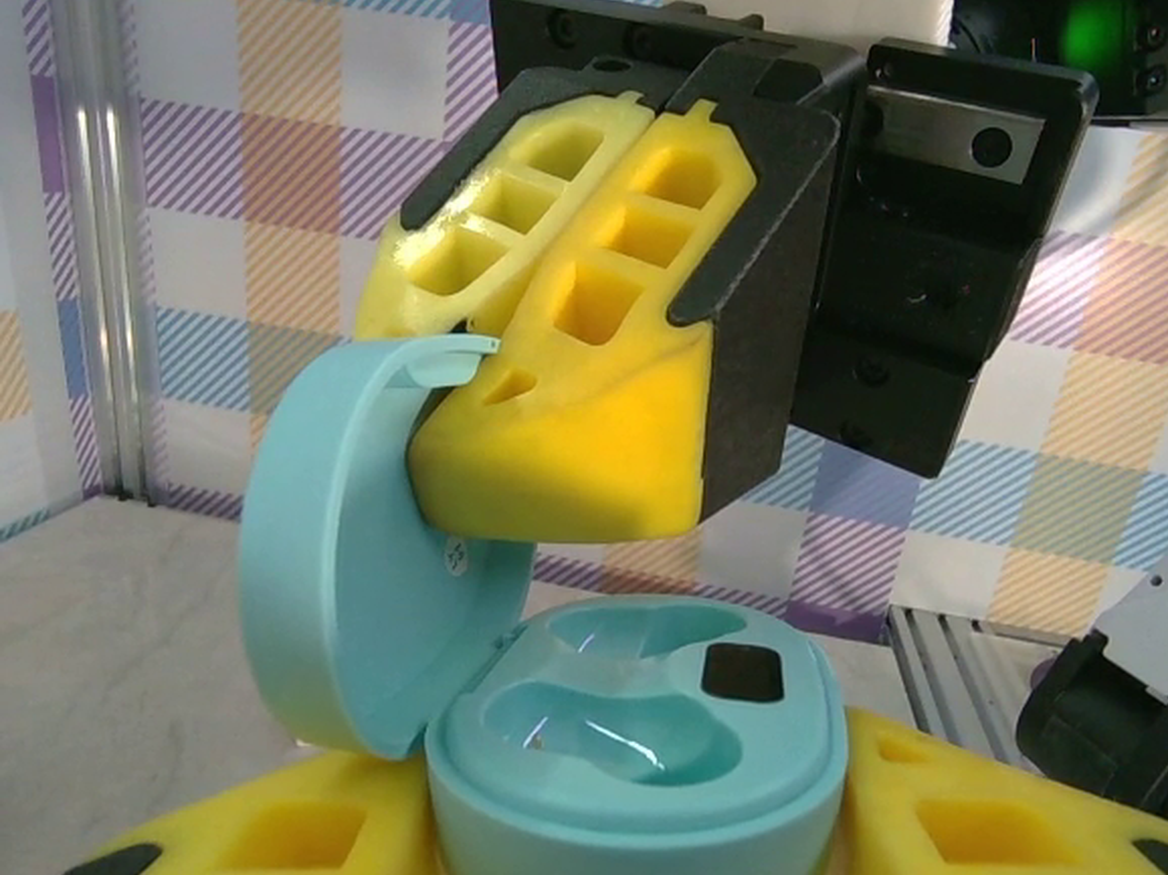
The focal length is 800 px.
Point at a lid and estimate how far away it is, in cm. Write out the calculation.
Pixel: (374, 611)
Opposite edges: (372, 342), (397, 755)
Size in the image = √((397 - 372)² + (755 - 342)²) = 414 px
True size ≈ 3.6 cm
Distance from the camera = focal length · true size / size in the image = 800 · 3.6 / 414 = 7.0 cm
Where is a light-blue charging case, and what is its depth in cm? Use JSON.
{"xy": [627, 793], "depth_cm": 5.9}
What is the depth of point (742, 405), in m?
0.104
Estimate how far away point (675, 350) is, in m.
0.086
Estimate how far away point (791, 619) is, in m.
0.738
